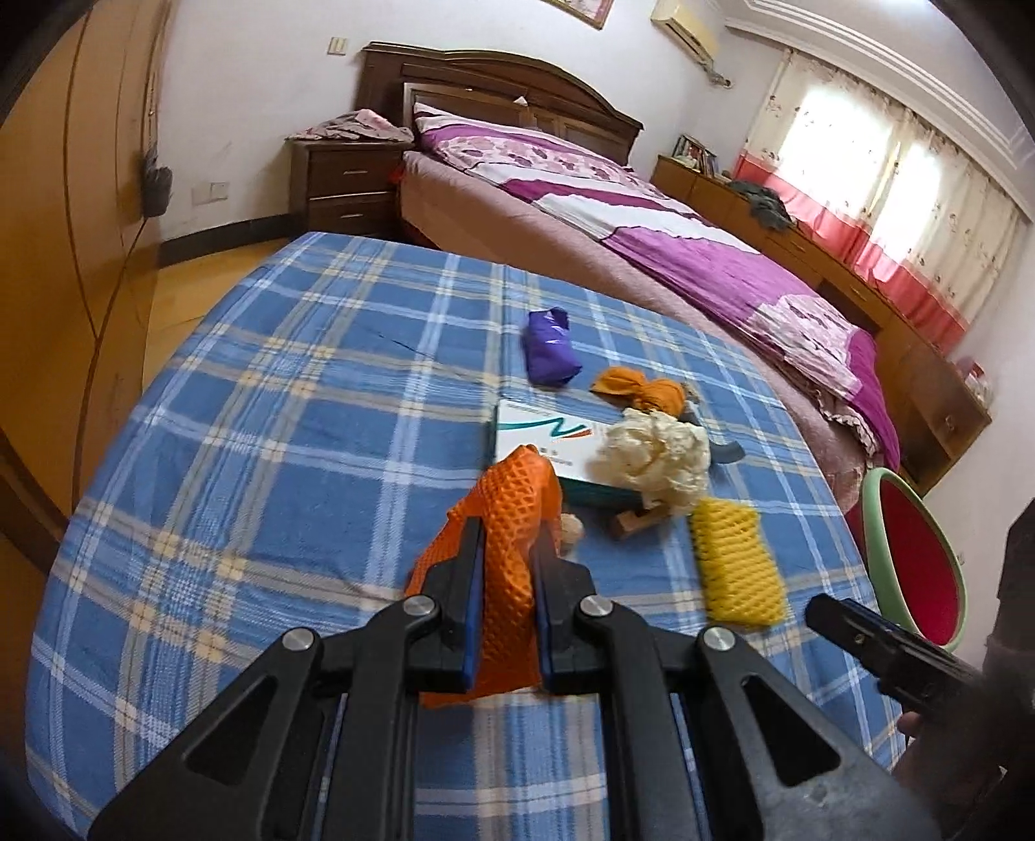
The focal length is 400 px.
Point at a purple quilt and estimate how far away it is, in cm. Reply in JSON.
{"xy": [731, 281], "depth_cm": 80.8}
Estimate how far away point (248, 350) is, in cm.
21.6
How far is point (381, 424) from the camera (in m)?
0.211
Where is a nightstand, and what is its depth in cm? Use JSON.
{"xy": [343, 191], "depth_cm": 126.4}
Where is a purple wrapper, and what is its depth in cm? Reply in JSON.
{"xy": [551, 363], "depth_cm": 27.1}
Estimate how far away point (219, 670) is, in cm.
10.0
